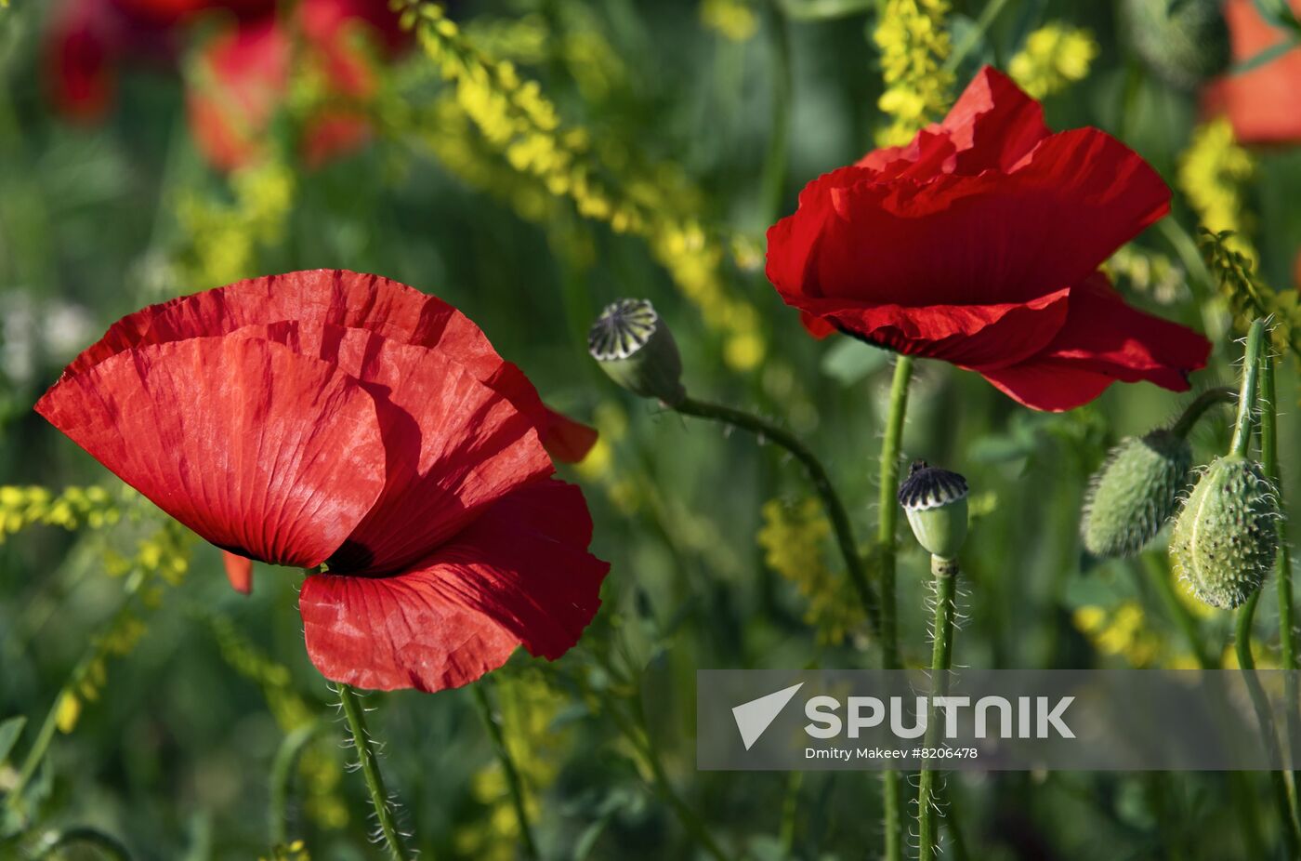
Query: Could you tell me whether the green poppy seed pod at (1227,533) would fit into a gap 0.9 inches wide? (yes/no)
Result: Yes
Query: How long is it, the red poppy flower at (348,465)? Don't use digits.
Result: Three inches
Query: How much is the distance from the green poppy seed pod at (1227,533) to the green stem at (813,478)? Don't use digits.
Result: Two inches
